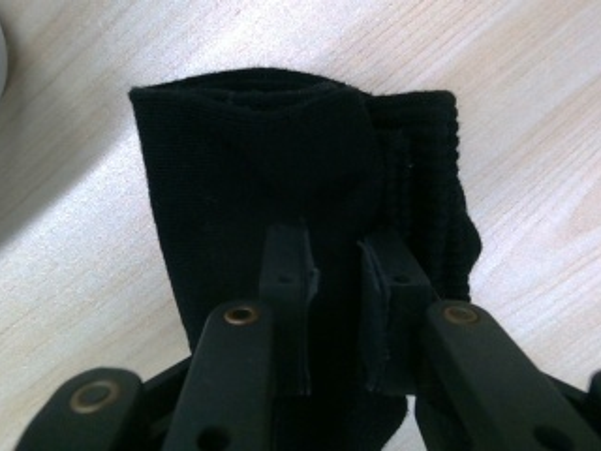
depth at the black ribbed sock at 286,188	9.4 centimetres.
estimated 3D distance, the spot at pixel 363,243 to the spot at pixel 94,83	8.7 centimetres.
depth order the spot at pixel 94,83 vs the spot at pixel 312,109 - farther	The spot at pixel 94,83.
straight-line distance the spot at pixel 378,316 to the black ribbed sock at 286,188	3.5 centimetres.
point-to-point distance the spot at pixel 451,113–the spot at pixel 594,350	11.0 centimetres.
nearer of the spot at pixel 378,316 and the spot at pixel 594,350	The spot at pixel 378,316.
